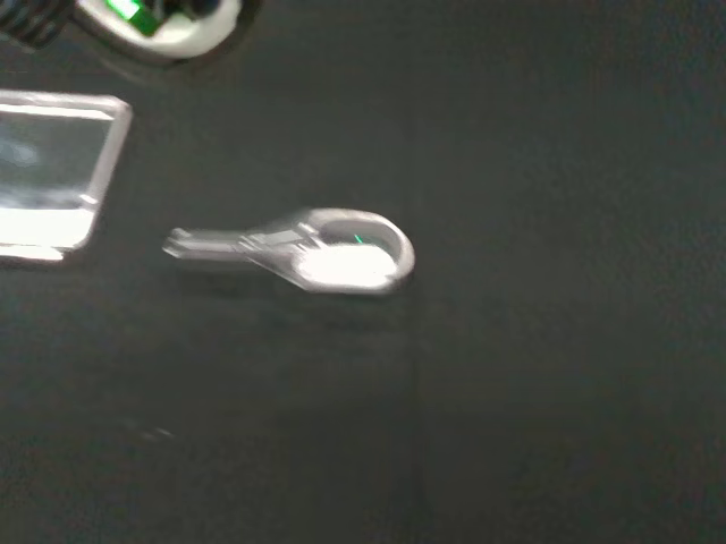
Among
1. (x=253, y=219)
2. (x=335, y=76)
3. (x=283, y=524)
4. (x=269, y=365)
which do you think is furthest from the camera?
(x=335, y=76)

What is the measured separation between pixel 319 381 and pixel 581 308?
12.5 cm

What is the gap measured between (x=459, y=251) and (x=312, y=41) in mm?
173

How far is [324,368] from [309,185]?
10.5cm

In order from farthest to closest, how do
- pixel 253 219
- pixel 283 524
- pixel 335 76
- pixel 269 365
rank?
1. pixel 335 76
2. pixel 253 219
3. pixel 269 365
4. pixel 283 524

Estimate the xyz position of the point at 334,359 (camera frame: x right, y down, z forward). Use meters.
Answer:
(-0.014, 0.037, 0.297)

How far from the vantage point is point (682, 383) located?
30.0cm

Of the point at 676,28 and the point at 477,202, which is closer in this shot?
the point at 477,202

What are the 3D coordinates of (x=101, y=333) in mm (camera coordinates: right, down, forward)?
(-113, 26, 298)

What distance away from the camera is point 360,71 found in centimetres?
40.6

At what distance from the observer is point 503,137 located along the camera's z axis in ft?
1.25

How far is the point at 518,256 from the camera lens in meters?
0.33

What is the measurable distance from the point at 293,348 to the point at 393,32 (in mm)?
228

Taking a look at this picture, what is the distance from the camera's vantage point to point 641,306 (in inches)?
12.69

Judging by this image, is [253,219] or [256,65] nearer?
[253,219]

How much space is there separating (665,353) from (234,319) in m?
0.19

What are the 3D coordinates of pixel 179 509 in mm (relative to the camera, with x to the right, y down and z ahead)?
(-69, 88, 258)

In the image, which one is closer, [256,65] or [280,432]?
[280,432]

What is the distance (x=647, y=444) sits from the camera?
28.3cm

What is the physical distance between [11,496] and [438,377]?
17.0 centimetres

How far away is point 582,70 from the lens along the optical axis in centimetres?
41.9

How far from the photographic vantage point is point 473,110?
0.39m

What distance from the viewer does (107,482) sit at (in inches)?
10.32
